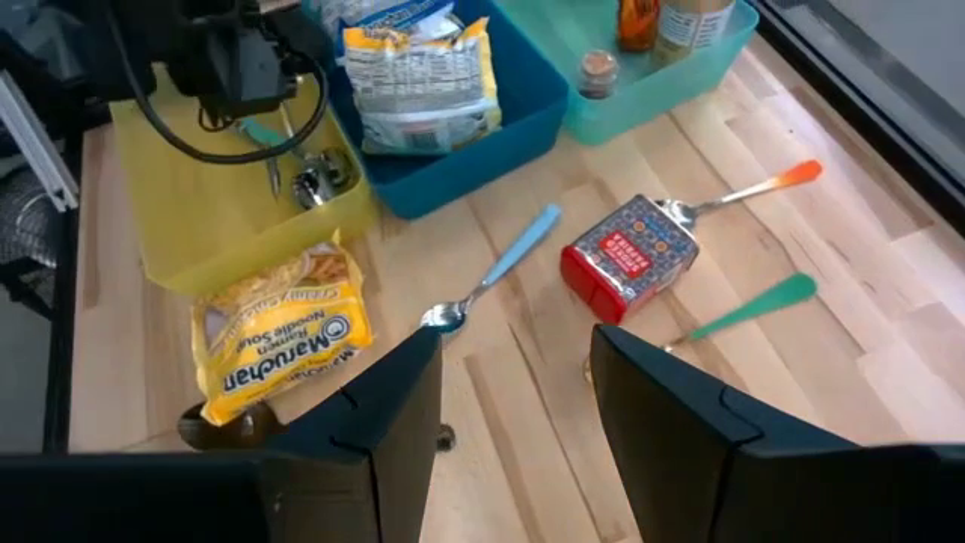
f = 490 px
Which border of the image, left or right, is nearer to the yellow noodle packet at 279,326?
left
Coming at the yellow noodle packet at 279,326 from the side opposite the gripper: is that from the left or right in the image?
left
